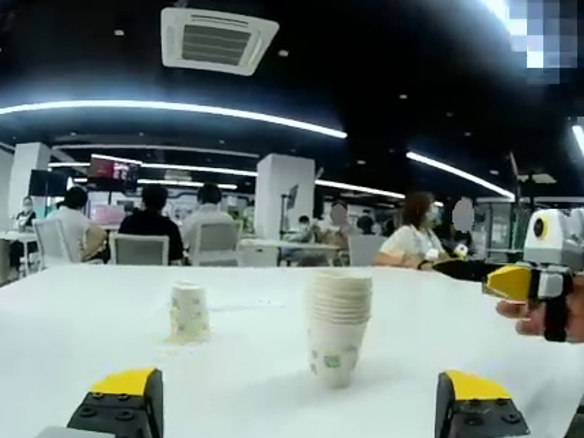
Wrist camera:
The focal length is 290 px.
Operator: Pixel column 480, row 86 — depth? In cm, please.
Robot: Somewhere near 246.6 cm.
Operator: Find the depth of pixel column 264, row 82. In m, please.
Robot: 3.161 m.
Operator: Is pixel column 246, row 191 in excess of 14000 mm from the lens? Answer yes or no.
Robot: no
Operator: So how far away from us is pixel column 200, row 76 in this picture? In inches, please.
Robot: I'd estimate 119.0 in.
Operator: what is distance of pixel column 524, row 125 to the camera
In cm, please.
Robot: The depth is 288.4 cm.
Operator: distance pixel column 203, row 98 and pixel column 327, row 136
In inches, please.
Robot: approx 86.7 in
